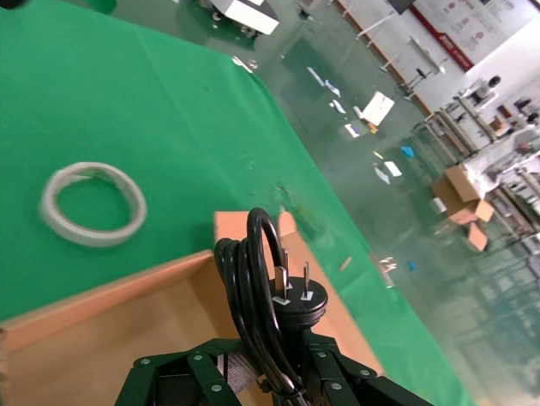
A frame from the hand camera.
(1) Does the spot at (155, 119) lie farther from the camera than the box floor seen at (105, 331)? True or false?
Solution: true
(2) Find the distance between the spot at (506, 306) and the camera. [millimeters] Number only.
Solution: 3592
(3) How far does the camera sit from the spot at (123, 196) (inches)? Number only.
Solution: 14.0
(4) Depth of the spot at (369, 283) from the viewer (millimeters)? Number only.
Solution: 578
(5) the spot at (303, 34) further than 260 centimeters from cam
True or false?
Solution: true
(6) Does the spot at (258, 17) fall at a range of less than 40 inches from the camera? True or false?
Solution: false
